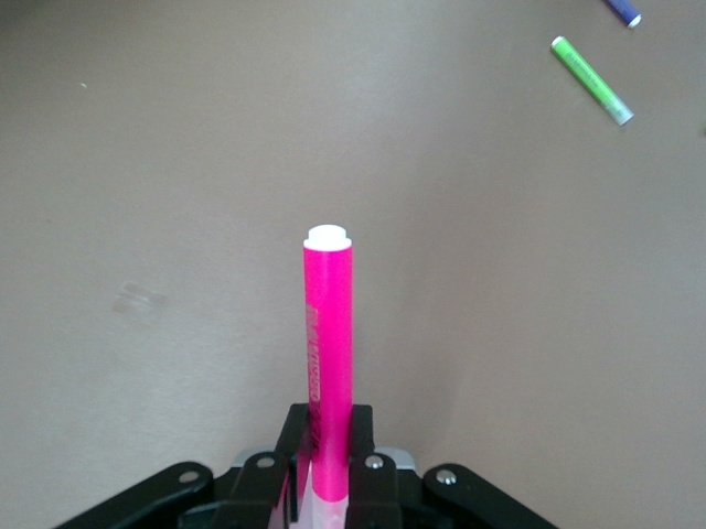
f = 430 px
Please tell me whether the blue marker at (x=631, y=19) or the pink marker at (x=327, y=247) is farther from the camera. the blue marker
